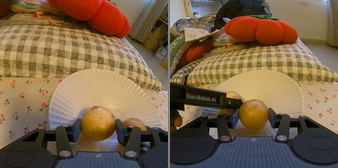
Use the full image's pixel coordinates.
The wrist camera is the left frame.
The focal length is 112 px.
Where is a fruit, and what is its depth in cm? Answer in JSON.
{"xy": [98, 123], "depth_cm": 13.6}
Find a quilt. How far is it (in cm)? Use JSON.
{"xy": [56, 53], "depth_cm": 20.8}
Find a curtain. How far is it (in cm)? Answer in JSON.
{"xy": [150, 16], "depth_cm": 153.2}
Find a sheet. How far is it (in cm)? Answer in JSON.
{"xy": [12, 101], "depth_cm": 16.2}
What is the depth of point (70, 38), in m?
0.239
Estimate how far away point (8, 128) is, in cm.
13.5
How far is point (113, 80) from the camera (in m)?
0.237
